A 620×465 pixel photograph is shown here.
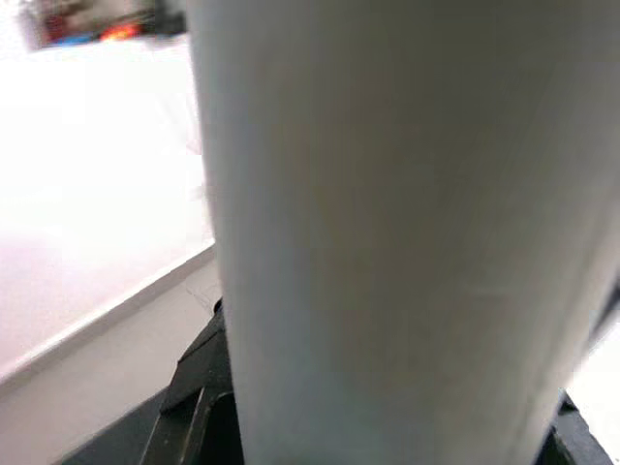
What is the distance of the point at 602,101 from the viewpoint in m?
0.041

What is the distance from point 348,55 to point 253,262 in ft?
0.090

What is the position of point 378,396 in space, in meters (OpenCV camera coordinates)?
(0.009, 0.023, 0.054)

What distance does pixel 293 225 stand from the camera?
4.7 cm

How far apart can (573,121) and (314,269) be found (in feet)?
0.104

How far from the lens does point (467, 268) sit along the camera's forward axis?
4.4 cm

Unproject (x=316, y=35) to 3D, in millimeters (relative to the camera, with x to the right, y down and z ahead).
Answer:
(1, -19, 39)

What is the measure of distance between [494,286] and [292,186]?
0.085ft

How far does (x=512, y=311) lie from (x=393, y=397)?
19 mm

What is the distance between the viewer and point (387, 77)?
39 mm

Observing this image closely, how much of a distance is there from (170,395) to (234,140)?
45 mm

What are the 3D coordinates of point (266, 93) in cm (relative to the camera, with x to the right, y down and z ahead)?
(-0.5, -1.5, 4.3)

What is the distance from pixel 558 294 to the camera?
0.160 ft

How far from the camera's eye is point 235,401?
0.062 meters

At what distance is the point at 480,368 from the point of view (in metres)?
0.051

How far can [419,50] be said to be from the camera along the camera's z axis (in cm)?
3.8

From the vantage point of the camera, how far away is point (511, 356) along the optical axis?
0.051 metres
